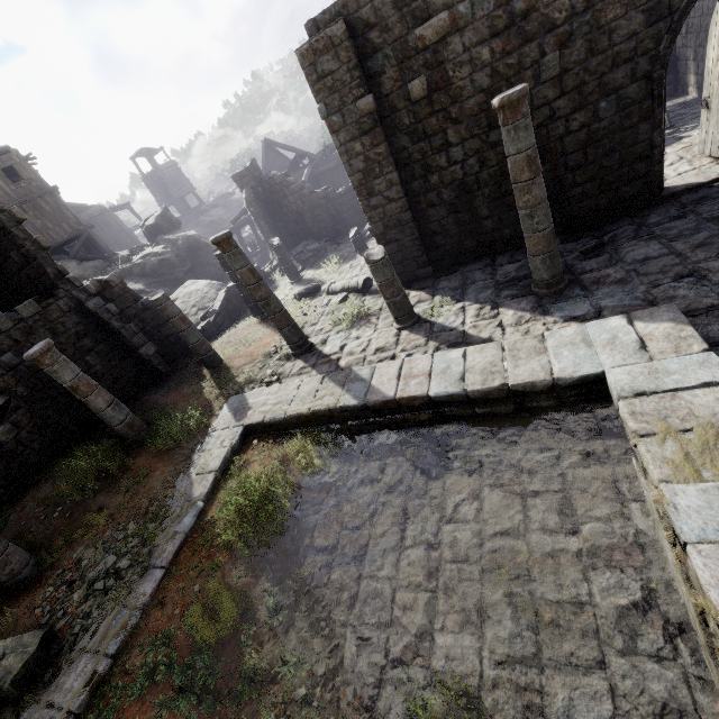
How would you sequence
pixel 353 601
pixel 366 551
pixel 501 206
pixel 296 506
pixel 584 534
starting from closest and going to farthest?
1. pixel 584 534
2. pixel 353 601
3. pixel 366 551
4. pixel 296 506
5. pixel 501 206

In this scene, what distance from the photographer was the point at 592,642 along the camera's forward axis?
3600mm

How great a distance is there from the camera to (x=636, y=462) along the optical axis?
4.72 metres

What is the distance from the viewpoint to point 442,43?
8000 millimetres

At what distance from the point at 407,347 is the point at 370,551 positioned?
15.4 feet

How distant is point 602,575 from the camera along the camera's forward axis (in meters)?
3.97

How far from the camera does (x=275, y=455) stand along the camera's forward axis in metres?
7.76

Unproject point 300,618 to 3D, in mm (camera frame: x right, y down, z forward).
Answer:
(-834, 3661, 5082)

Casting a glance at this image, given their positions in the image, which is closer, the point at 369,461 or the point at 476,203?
the point at 369,461

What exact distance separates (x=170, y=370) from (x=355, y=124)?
999cm

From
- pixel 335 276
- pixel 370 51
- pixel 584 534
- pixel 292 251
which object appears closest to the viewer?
pixel 584 534

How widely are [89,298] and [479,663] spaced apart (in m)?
13.6

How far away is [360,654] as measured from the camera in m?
4.43

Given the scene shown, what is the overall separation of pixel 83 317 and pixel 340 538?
36.2 feet

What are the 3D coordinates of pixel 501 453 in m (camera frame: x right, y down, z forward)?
(2.26, 1.49, 5.71)

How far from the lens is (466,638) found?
4.07 m

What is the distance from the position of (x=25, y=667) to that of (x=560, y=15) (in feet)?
49.4

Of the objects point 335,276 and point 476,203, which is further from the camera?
point 335,276

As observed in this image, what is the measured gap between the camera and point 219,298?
1708cm

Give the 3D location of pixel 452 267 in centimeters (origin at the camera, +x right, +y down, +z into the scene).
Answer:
(289, -285, 1120)

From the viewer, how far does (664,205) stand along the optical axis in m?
8.65

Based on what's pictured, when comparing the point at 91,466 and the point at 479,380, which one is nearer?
the point at 479,380

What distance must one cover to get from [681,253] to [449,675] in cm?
826
